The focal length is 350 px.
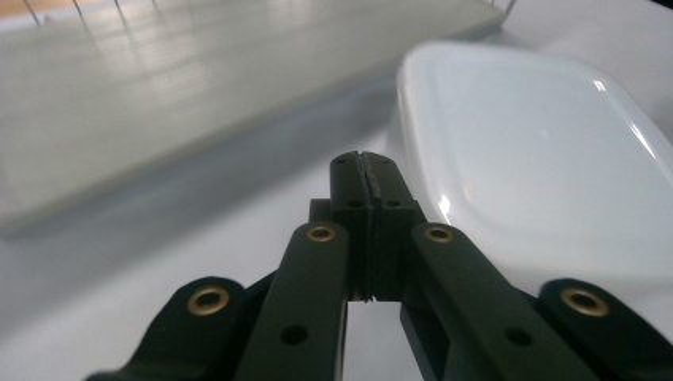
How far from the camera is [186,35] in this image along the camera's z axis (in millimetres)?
237

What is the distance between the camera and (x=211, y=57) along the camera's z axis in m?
0.225

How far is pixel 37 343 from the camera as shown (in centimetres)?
13.1

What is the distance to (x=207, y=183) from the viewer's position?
0.606 ft

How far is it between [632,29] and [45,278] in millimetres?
525

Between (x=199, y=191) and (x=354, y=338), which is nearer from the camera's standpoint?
(x=354, y=338)

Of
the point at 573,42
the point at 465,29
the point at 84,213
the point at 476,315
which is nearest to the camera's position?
the point at 476,315

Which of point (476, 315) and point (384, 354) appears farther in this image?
point (384, 354)

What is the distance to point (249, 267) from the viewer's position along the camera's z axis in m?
0.160

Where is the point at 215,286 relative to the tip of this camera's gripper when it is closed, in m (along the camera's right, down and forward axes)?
(-0.033, 0.016, -0.047)

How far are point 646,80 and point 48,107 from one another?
0.448m

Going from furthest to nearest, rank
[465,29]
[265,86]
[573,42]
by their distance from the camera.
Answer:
[573,42] → [465,29] → [265,86]

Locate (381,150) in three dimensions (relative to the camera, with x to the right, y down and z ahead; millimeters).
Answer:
(28, -25, 215)

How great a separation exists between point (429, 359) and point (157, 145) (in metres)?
0.163

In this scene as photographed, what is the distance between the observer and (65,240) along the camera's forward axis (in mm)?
156

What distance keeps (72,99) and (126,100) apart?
0.091 feet

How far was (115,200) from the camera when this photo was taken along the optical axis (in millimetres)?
171

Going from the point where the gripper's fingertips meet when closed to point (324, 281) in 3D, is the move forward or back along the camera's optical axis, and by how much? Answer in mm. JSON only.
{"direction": "back", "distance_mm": 48}

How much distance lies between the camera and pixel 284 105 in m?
0.207

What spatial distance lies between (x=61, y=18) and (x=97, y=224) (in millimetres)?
170

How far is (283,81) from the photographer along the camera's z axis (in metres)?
0.218

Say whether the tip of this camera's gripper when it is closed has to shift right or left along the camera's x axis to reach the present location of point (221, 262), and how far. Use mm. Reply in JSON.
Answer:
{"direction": "left", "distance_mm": 63}

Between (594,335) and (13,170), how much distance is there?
219mm

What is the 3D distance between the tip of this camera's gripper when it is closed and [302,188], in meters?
0.084

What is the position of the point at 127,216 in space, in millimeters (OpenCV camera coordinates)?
(-102, 13, 167)

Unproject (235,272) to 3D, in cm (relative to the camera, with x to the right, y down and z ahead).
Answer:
(-4.6, 3.7, 15.7)

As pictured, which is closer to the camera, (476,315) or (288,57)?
(476,315)
